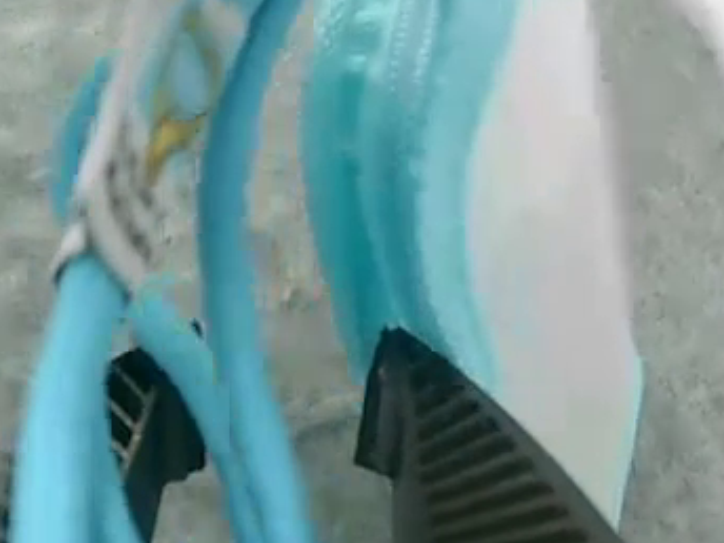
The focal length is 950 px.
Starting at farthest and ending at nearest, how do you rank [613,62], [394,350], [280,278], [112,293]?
1. [613,62]
2. [280,278]
3. [394,350]
4. [112,293]

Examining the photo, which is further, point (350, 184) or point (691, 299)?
point (691, 299)

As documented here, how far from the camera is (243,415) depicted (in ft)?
0.378

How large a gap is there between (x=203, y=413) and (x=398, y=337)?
0.033m

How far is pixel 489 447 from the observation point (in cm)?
10.9

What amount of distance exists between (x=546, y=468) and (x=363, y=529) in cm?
16.5

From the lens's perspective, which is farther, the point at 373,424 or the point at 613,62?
the point at 613,62

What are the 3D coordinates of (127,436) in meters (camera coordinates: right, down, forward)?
(-0.027, 0.019, 0.110)

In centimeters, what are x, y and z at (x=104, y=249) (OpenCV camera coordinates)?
(-2.7, -0.2, 9.8)

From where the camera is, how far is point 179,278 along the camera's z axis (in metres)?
0.264

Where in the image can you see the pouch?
(537, 207)

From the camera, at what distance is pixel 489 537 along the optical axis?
0.094 meters

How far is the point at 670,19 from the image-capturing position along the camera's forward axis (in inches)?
16.67

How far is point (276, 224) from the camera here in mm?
288

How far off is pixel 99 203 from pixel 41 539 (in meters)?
0.034

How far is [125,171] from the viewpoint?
99 mm

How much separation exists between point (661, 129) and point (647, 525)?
159 mm

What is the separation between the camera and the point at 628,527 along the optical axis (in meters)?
0.304
